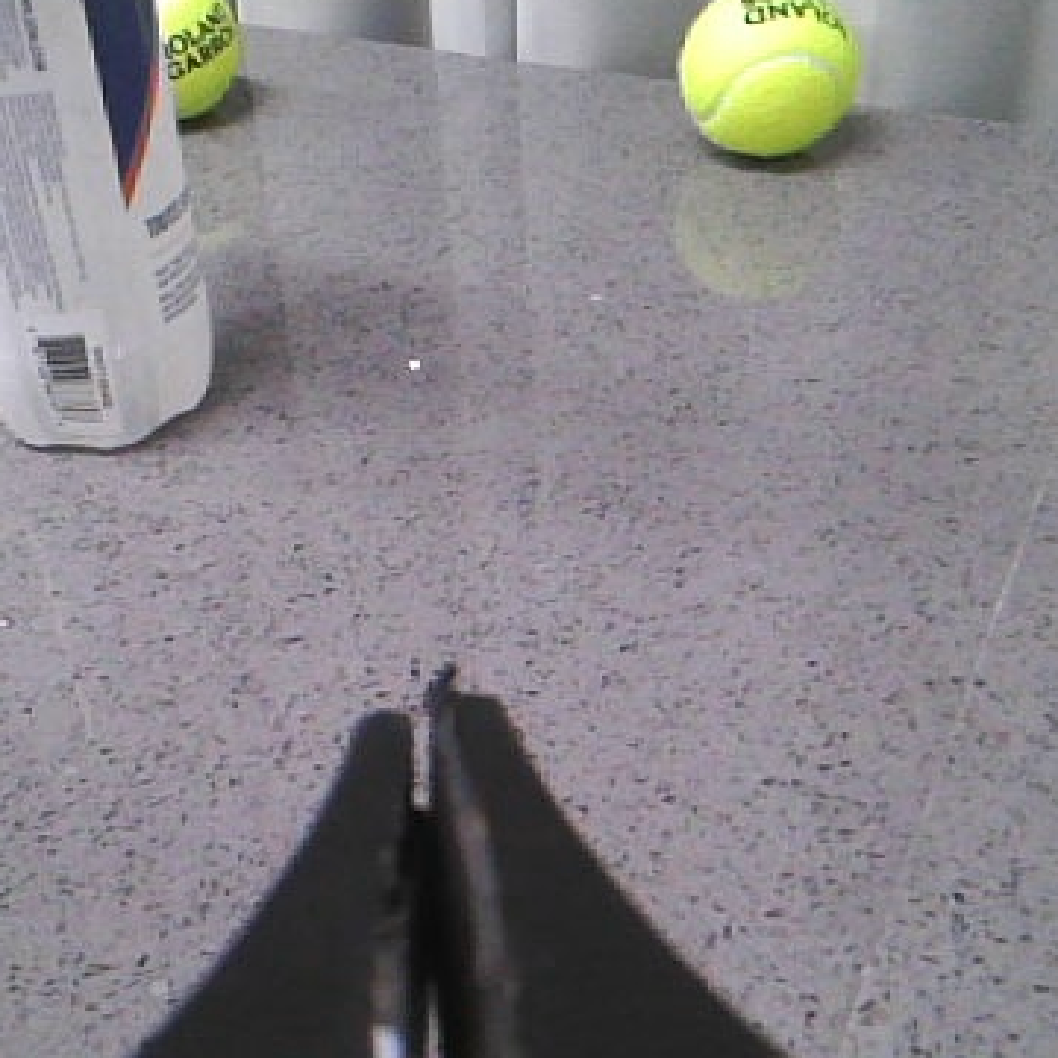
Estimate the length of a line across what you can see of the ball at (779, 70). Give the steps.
Actual span ≈ 6.8 cm
Opposite edges: (680, 70), (859, 70)
Span in pixels = 859 - 680 = 179 px
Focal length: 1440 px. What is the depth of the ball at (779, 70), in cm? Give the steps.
Depth = focal length × actual span / span in pixels = 1440 × 6.8 / 179 = 54.7 cm
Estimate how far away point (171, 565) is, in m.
0.40
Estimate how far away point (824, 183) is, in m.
0.57
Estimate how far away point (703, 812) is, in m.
0.32
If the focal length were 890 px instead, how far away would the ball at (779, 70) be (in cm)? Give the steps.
Depth = focal length × actual span / span in pixels = 890 × 6.8 / 179 = 33.8 cm
